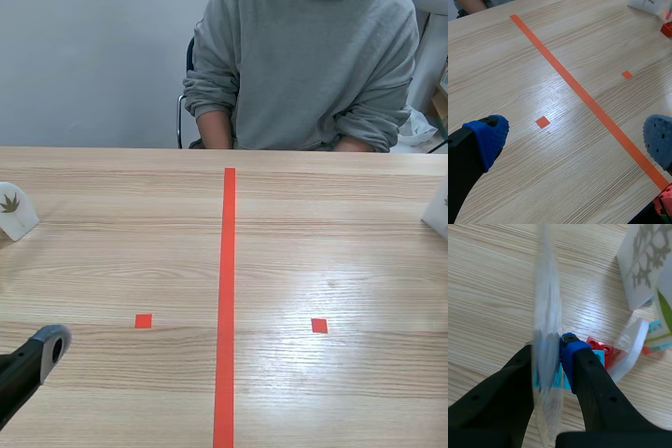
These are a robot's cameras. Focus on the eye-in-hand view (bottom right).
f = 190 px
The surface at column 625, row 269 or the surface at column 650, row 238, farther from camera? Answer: The surface at column 625, row 269.
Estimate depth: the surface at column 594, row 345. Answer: About 215 mm.
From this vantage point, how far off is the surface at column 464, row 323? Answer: About 241 mm.
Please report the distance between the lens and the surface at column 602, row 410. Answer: About 60 mm.
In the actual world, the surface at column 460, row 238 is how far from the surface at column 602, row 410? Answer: About 304 mm.
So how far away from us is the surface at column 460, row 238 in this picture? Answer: About 270 mm.
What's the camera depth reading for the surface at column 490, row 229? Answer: About 274 mm.
